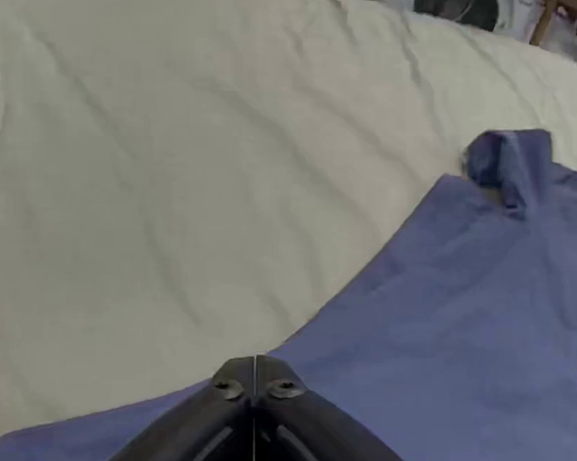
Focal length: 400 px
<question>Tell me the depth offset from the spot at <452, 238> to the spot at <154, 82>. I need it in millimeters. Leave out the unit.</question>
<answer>66</answer>
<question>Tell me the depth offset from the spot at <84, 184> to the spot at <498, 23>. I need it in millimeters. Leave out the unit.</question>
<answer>1002</answer>
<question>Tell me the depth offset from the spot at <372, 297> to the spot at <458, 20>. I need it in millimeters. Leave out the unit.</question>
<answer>1042</answer>
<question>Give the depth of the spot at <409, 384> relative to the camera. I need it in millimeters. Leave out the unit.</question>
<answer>255</answer>
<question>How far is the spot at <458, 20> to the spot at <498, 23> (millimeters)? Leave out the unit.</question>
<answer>168</answer>
